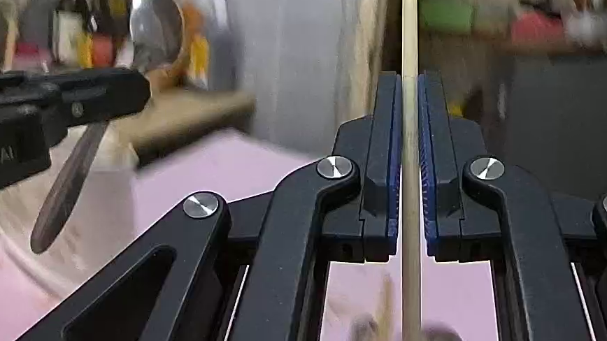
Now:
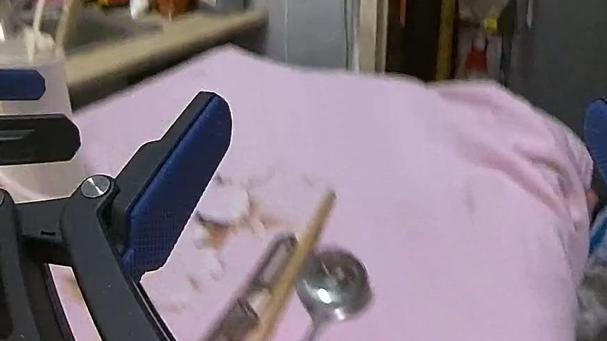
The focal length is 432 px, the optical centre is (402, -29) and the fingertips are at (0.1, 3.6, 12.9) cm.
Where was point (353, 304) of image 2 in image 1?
out of view
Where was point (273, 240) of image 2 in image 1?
[353, 325]
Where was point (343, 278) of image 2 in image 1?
out of view
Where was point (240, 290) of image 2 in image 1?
out of view
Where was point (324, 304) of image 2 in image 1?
out of view
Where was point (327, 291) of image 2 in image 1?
out of view
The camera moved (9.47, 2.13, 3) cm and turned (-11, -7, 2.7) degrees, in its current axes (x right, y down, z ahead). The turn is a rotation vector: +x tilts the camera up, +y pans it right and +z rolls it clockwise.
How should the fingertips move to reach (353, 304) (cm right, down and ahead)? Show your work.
Same point in image 1: out of view, so can't triangulate
Depth ≈ 18.7 cm
Right of the camera ≈ -2.8 cm
Down from the camera ≈ 18.7 cm
From the fingertips = (right, down, depth) − fingertips = (-2.8, 18.7, 18.7) − (0.1, 3.6, 12.9) = (-2.9, 15.1, 5.8) cm
Is that point where the fingertips would close? no
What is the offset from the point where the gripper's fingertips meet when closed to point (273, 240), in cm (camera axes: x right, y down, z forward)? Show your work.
Same point in image 1: (353, 325)
Lens distortion: too large to triangulate
Depth ≈ 24.8 cm
Right of the camera ≈ -9.0 cm
Down from the camera ≈ 18.8 cm
From the fingertips = (right, down, depth) − fingertips = (-9.0, 18.8, 24.8) − (0.1, 3.6, 12.9) = (-9.1, 15.2, 11.9) cm
Is that point where the fingertips would close? no
